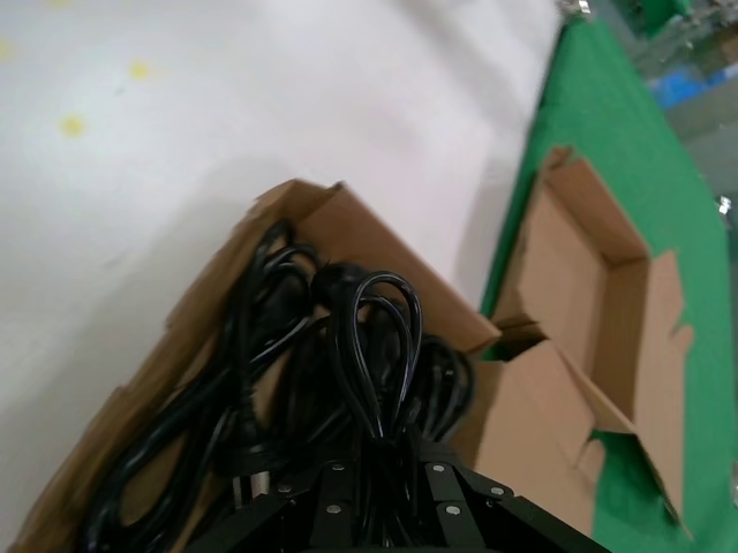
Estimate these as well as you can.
[request] I want to know how far the surface at column 165, row 331 is from the camera. (in centimeters) A rough figure will do.
[reply] In this image, the depth of the surface at column 165, row 331 is roughly 26 cm.
[request] which one is more distant the surface at column 629, row 249 or the surface at column 332, row 229
[reply] Of the two, the surface at column 629, row 249 and the surface at column 332, row 229, the farther is the surface at column 629, row 249.
[request] Looking at this photo, what's the depth of the surface at column 479, row 78, in centimeters? A rough figure will do.
[reply] The surface at column 479, row 78 appears at a camera distance of 56 cm.
